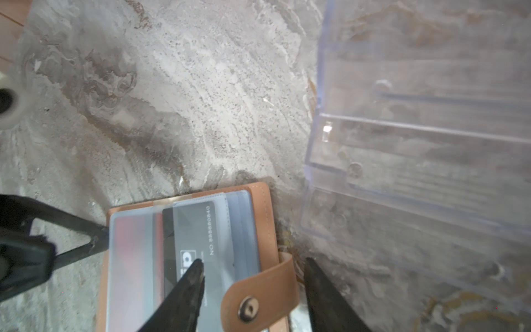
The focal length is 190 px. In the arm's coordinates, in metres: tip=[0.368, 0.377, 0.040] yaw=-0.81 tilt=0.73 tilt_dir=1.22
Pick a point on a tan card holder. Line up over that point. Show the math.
Tan card holder: pixel (263, 219)
Spot straight below the gripper: (256, 269)
Gap right in the image ≈ -0.003 m
Gap up in the image ≈ 0.021 m
Image right, in the arm's axes = (cos(yaw), sin(yaw)) = (cos(-0.81), sin(-0.81)) = (0.689, -0.724)
Image up, in the arm's axes = (-sin(yaw), cos(yaw)) = (0.724, 0.689)
Move = gap right * image right + gap up * image up = -0.003 * (0.689, -0.724) + 0.021 * (0.724, 0.689) = (0.013, 0.017) m
Goal = tip + move = (0.368, 0.377) + (0.013, 0.017) = (0.381, 0.394) m
Length of the move = sqrt(0.013^2 + 0.017^2) = 0.021 m
Lined up before the move (within 0.02 m)? 0.021 >= 0.02, so no
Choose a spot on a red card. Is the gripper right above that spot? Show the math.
Red card: pixel (132, 253)
Spot straight below the gripper: (256, 269)
Gap right in the image ≈ -0.113 m
Gap up in the image ≈ -0.007 m (measured parallel to the ground, though from here the point appears above the landing spot)
Image right, in the arm's axes = (cos(yaw), sin(yaw)) = (cos(-0.81), sin(-0.81)) = (0.689, -0.724)
Image up, in the arm's axes = (-sin(yaw), cos(yaw)) = (0.724, 0.689)
Move = gap right * image right + gap up * image up = -0.113 * (0.689, -0.724) + (-0.007) * (0.724, 0.689) = (-0.083, 0.077) m
Goal = tip + move = (0.368, 0.377) + (-0.083, 0.077) = (0.285, 0.454) m
Length of the move = sqrt((-0.083)^2 + 0.077^2) = 0.113 m
Lined up (within 0.02 m)? 0.113 >= 0.02, so no
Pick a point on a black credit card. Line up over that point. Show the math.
Black credit card: pixel (189, 229)
Spot straight below the gripper: (256, 269)
Gap right in the image ≈ -0.055 m
Gap up in the image ≈ 0.014 m
Image right, in the arm's axes = (cos(yaw), sin(yaw)) = (cos(-0.81), sin(-0.81)) = (0.689, -0.724)
Image up, in the arm's axes = (-sin(yaw), cos(yaw)) = (0.724, 0.689)
Move = gap right * image right + gap up * image up = -0.055 * (0.689, -0.724) + 0.014 * (0.724, 0.689) = (-0.028, 0.049) m
Goal = tip + move = (0.368, 0.377) + (-0.028, 0.049) = (0.340, 0.426) m
Length of the move = sqrt((-0.028)^2 + 0.049^2) = 0.056 m
Lined up before the move (within 0.02 m)? 0.056 >= 0.02, so no
